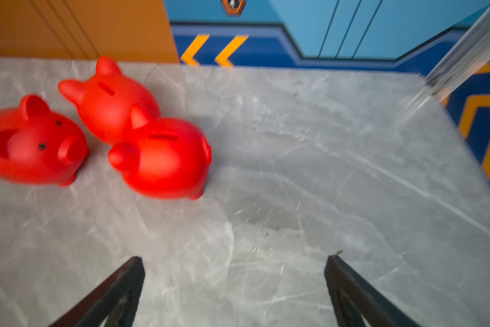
From fingertips to the gripped red piggy bank located at column 32, row 149, what's the distance? Answer in cm.
Answer: 29.0
How far does the arm still need to advance before the fingertips are even with the pig located at column 161, row 158? Answer in cm.
Answer: 11.8
teleop check: sideways distance from claw to the pig located at column 161, row 158? Answer in cm. Positive means right.
Answer: -8.2
